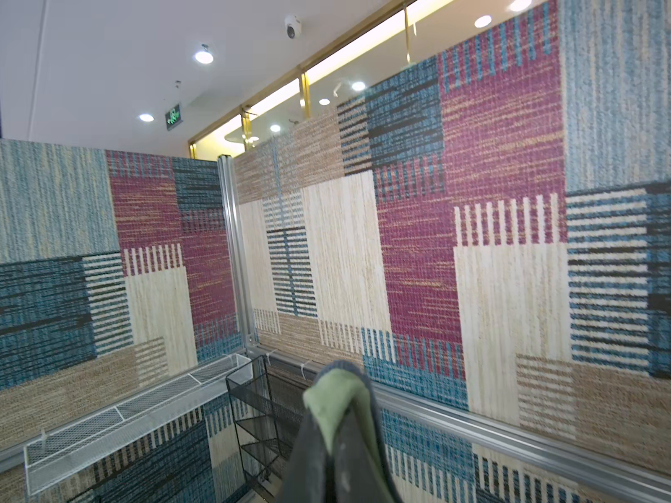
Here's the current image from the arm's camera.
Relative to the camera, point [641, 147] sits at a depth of 32 cm.
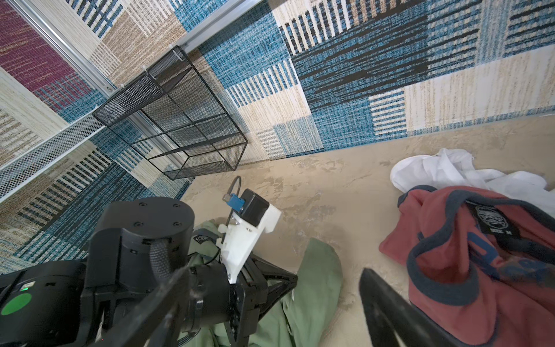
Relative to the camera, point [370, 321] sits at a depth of 9 cm.
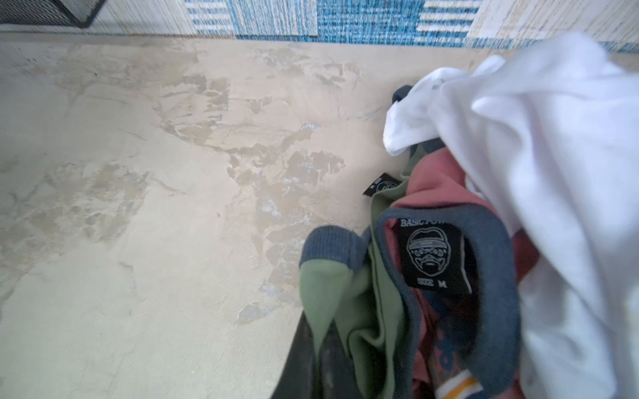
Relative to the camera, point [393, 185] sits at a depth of 22 cm.
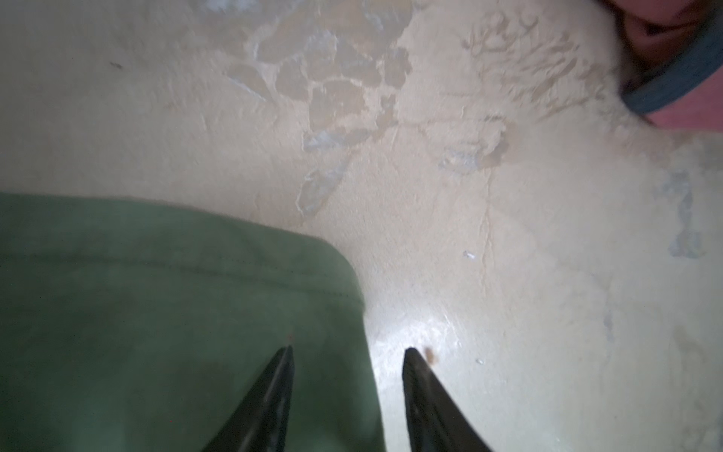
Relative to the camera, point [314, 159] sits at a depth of 12 cm.
